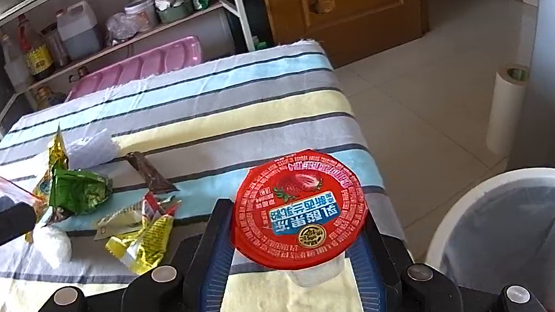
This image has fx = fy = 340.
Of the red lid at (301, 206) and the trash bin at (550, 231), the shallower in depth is the red lid.
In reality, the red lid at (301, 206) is 45 millimeters wide.
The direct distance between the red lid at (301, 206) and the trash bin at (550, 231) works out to 331 millimeters.
